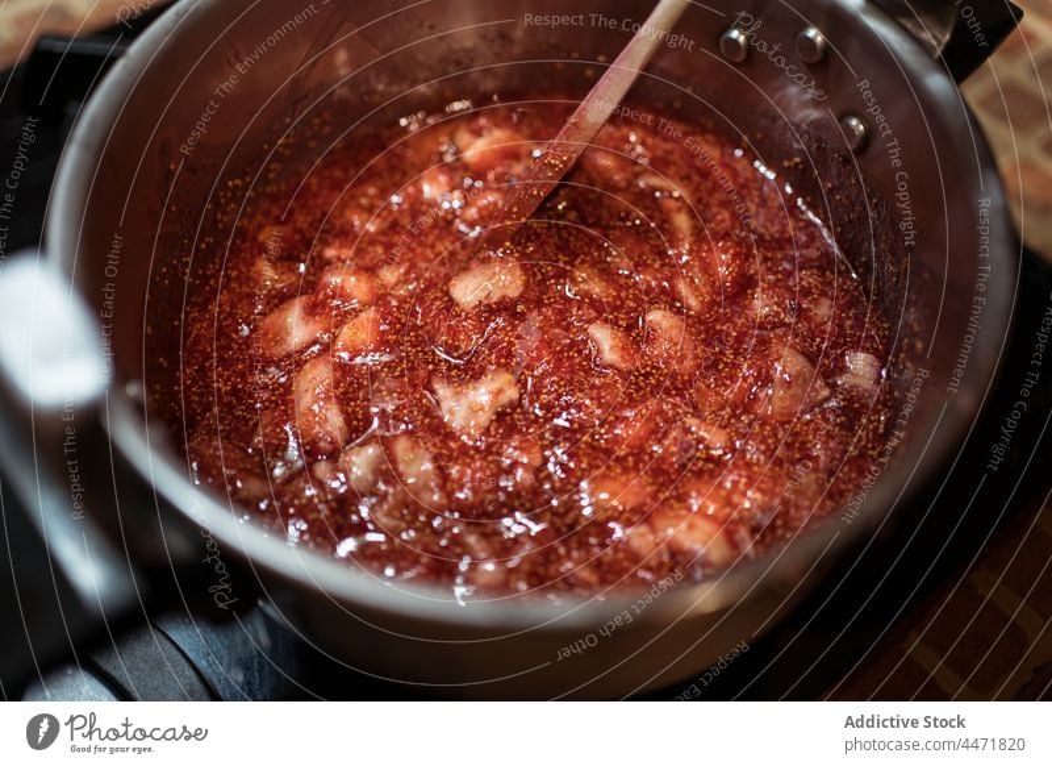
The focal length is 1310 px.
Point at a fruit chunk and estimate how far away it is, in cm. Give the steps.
Position in the image: (475, 402)
Opposite edges: (442, 416), (517, 383)
Span in pixels = √((517 - 442)² + (416 - 383)²) = 82 px
Actual span ≈ 2.4 cm
Depth = focal length × actual span / span in pixels = 1310 × 2.4 / 82 = 38.3 cm
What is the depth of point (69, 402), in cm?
34.9
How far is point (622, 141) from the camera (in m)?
0.453
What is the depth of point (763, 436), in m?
0.385
